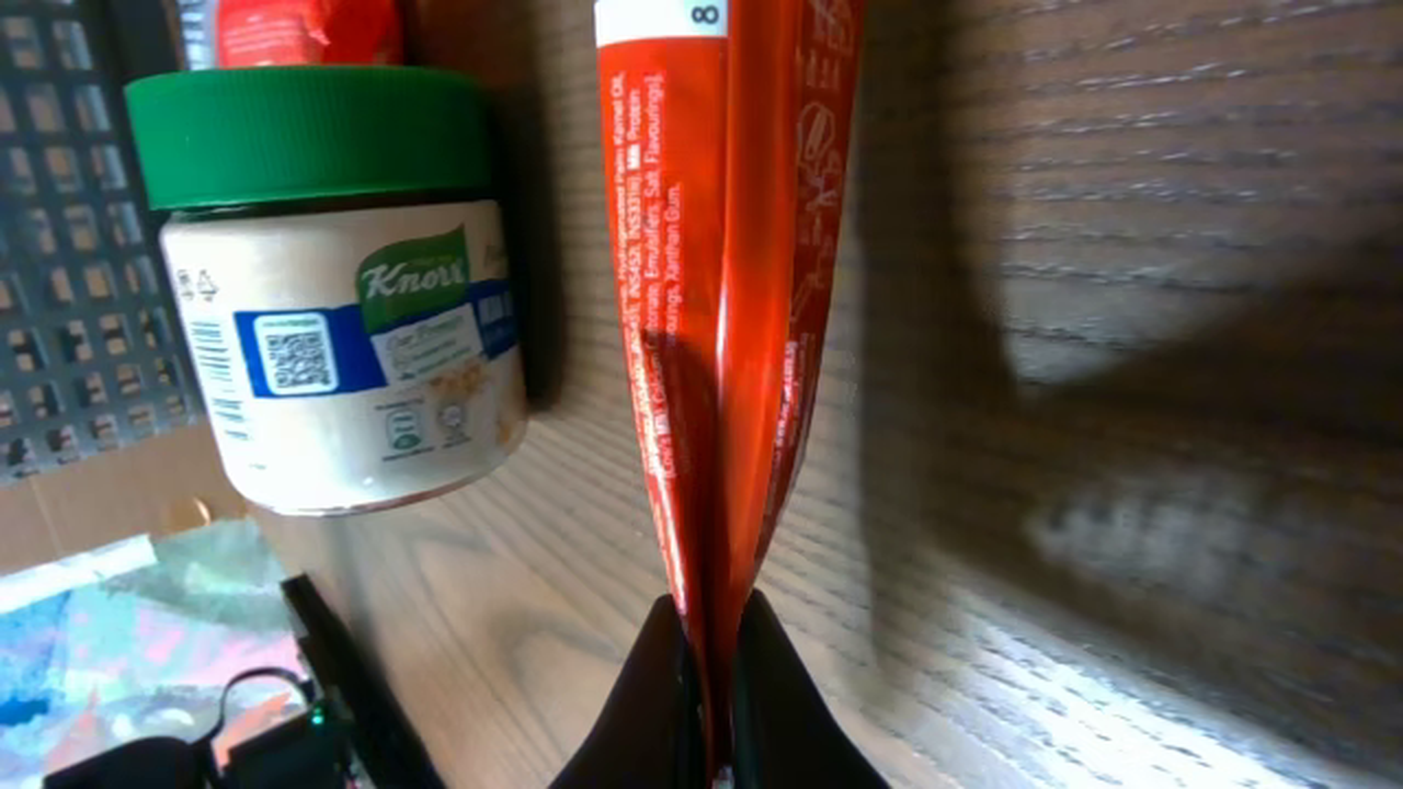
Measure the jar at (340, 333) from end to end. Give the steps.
Real span: about 8.1 cm
Edges: (300, 70), (367, 509)
Apparent span = sqrt((367 - 300)^2 + (509 - 70)^2) = 444 px
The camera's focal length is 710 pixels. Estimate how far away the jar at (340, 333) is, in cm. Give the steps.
Depth = focal length * real span / apparent span = 710 * 8.1 / 444 = 13.0 cm
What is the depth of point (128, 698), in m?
0.875
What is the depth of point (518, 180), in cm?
16.1
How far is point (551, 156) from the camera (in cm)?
14.8
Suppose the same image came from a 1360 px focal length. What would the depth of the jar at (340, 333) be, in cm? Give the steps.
Depth = focal length * real span / apparent span = 1360 * 8.1 / 444 = 24.8 cm
